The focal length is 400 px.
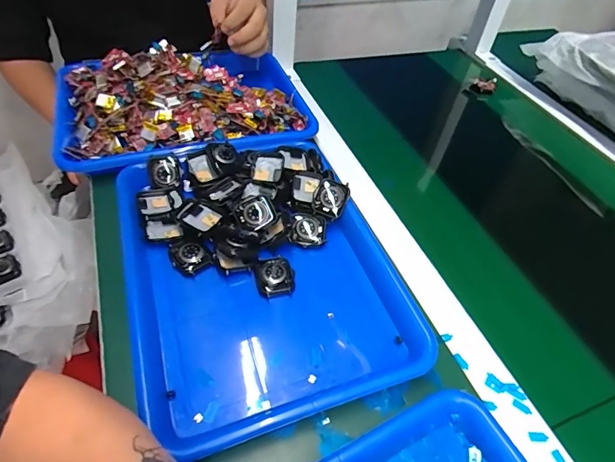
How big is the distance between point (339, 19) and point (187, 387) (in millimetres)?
1276

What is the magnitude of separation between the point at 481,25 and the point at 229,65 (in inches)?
19.62

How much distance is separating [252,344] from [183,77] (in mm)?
380

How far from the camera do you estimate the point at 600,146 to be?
2.093 ft

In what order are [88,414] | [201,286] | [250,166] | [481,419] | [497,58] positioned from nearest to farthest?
[88,414]
[481,419]
[201,286]
[250,166]
[497,58]

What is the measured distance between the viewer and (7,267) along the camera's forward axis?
1.837 feet

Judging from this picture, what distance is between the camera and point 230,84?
0.548 meters

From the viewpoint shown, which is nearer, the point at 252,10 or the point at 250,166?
the point at 250,166

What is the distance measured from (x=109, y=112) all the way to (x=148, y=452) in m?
0.435

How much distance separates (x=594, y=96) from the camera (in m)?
0.648

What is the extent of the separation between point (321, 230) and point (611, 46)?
0.608 m

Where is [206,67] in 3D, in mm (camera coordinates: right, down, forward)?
(-141, -230, 563)

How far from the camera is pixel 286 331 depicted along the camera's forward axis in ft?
1.227

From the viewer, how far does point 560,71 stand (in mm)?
683

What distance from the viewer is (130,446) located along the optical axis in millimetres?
243

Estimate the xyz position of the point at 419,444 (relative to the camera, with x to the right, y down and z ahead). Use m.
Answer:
(0.089, 0.169, 0.320)

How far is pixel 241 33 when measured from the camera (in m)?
0.581

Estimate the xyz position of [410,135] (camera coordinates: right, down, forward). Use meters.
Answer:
(0.246, -0.229, 0.964)

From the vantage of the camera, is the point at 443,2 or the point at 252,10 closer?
the point at 252,10

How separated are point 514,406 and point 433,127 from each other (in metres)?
0.741

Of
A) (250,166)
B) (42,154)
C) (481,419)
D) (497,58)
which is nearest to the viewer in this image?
(481,419)

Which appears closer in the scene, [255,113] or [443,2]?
[255,113]

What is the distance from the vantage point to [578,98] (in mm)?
679
